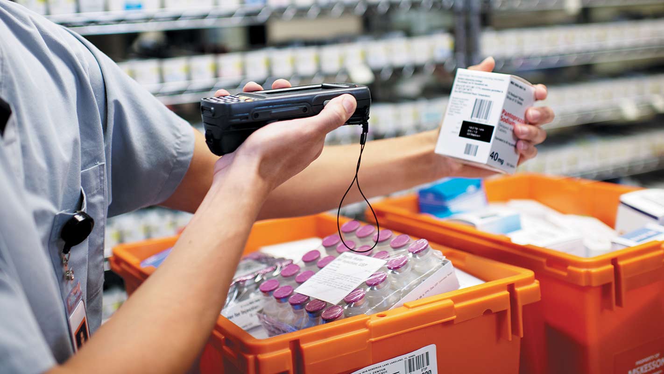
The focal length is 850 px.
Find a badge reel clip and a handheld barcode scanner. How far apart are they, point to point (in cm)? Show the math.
Badge reel clip: at (74, 237), depth ≈ 86.4 cm
Handheld barcode scanner: at (280, 108), depth ≈ 89.4 cm
Offset across the image ≈ 24.7 cm
Depth offset = 89.4 − 86.4 = 3.0 cm
Straight-line distance = √(offset across the image² + depth offset²) = √(24.7² + 3.0²) = 24.9 cm
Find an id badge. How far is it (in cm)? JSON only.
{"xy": [77, 317], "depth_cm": 88.3}
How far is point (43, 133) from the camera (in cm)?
84.1
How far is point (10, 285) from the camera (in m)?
0.695
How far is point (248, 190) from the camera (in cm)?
82.5
